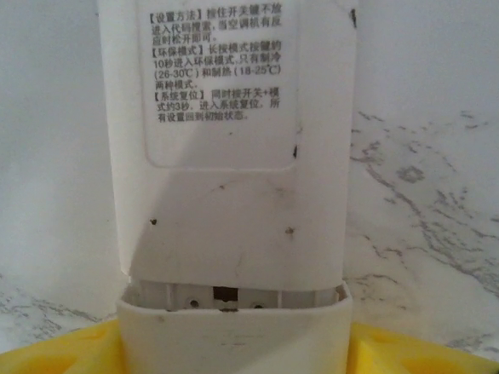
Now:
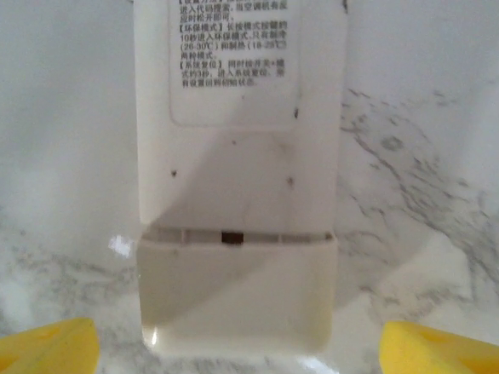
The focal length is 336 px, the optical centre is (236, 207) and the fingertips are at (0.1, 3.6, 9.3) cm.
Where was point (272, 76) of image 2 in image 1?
[265, 108]
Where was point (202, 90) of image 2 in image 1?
[182, 126]
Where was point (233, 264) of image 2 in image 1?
[228, 329]
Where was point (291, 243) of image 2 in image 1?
[294, 304]
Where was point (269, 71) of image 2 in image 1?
[261, 101]
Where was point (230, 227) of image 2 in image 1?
[222, 283]
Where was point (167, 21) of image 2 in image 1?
[137, 44]
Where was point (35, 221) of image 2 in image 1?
[11, 264]
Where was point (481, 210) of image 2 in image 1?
out of view
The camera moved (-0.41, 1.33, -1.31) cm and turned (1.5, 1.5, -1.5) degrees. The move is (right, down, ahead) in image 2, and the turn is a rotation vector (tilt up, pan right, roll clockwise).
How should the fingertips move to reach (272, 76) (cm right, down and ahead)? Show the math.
Match in image 1: (265, 108)
Lens distortion: small
Corrected for the turn = (265, 108) rotated by (-1.5, -1.5, 1.5) degrees = (258, 118)
Disparity in y = 118 - 76 = 42 px
Pixels from centre = 118 - 207 = -89 px
Depth = (focal length * move down - pixels from centre * move ahead) / disparity = (336 * 1.33 - (-89) * (-1.31)) / 42 = (446.88 - 116.59) / 42 = 330.29 / 42 = 7.9 cm
Right of the camera = (x - centre x) * depth / focal length = (272 - 236) * 7.9 / 336 = 0.8 cm
Down from the camera = (y - centre y) * depth / focal length = (76 - 207) * 7.9 / 336 = -3.1 cm
From the fingertips = (right, down, depth) - fingertips = (0.8, -3.1, 7.9) - (0.1, 3.6, 9.3) = (0.7, -6.7, -1.4) cm
Between the fingers? no
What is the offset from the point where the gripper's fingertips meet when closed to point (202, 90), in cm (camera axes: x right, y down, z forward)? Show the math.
Match in image 1: (182, 126)
Lens distortion: small
Corrected for the turn = (182, 126) rotated by (-1.5, -1.5, 1.5) degrees = (175, 133)
Disparity in y = 133 - 90 = 43 px
Pixels from centre = 133 - 207 = -74 px
Depth = (focal length * move down - pixels from centre * move ahead) / disparity = (336 * 1.33 - (-74) * (-1.31)) / 43 = (446.88 - 96.94) / 43 = 349.94 / 43 = 8.1 cm
Right of the camera = (x - centre x) * depth / focal length = (202 - 236) * 8.1 / 336 = -0.8 cm
Down from the camera = (y - centre y) * depth / focal length = (90 - 207) * 8.1 / 336 = -2.8 cm
From the fingertips = (right, down, depth) - fingertips = (-0.8, -2.8, 8.1) - (0.1, 3.6, 9.3) = (-0.9, -6.4, -1.2) cm
Between the fingers? no
